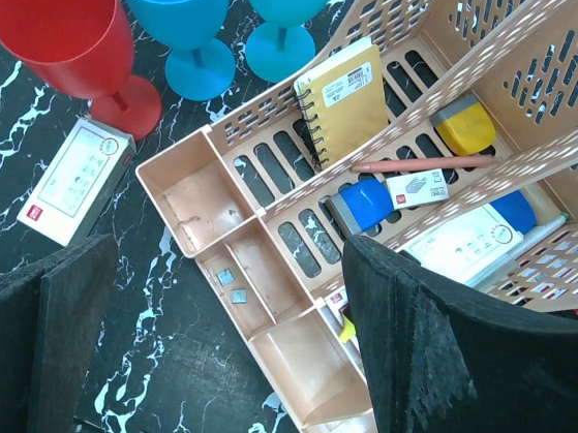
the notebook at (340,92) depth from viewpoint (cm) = 34.8
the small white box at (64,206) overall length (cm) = 11.5
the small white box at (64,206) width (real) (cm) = 6.0
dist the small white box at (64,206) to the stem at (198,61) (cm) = 19.2
